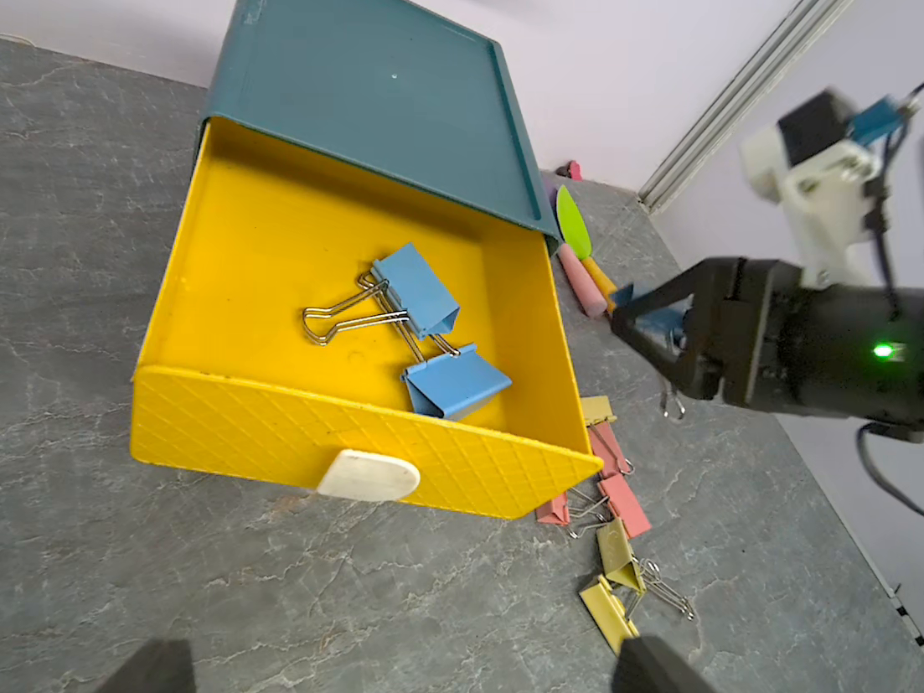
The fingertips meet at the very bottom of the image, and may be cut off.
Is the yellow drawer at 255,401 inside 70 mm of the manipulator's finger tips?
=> no
